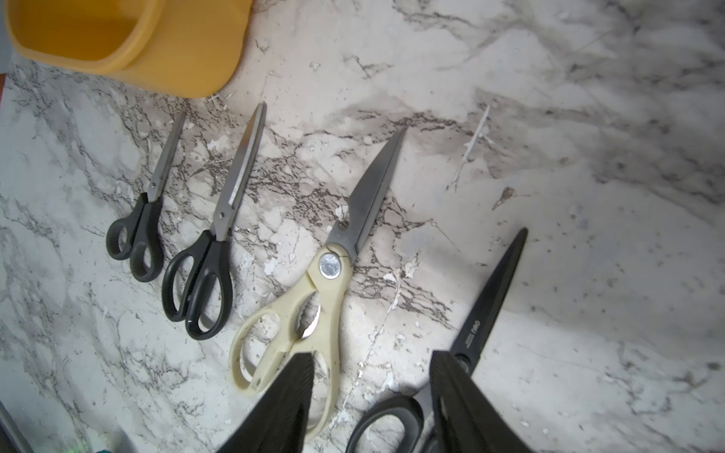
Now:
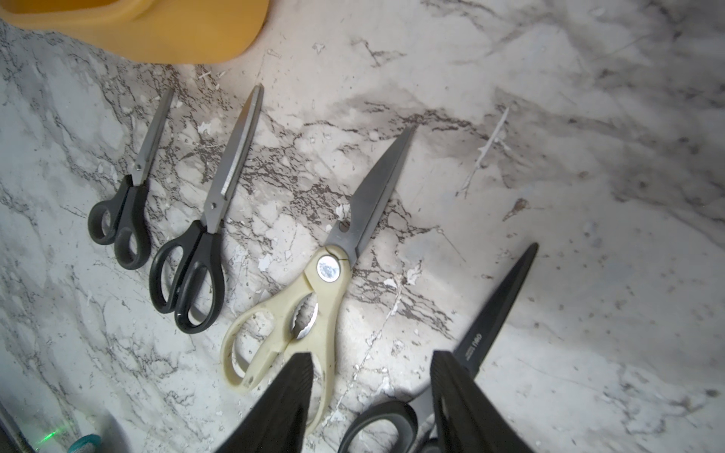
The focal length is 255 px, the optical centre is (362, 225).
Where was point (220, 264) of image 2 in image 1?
[228, 271]
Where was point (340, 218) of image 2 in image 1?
[339, 218]
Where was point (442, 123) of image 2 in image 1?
[430, 123]
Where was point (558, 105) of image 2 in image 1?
[535, 99]
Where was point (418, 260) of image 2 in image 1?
[415, 253]
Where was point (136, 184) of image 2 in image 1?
[151, 200]
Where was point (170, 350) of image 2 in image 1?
[180, 359]
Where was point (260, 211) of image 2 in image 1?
[265, 217]
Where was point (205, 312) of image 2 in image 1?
[214, 318]
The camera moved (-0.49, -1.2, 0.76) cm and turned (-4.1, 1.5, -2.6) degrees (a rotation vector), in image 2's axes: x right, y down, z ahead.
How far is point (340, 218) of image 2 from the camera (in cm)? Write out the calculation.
In image 1: (339, 218)
Lens distortion: small
With the camera's turn undone = (339, 218) rotated by (4.1, -1.5, 2.6) degrees = (333, 198)
Disparity in y = 198 - 218 = -20 px
Pixels from centre = 198 - 225 = -27 px
Depth = (focal length · move down - pixels from centre · move ahead) / disparity = (255 · (-1.2) - (-27) · 0.76) / (-20) = (-306 - (-20.52)) / (-20) = -285.48 / (-20) = 14.3 cm
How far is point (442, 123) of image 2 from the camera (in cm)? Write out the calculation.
In image 1: (430, 123)
Lens distortion: small, but non-square pixels can throw off triangulation
Depth ≈ 13.1 cm
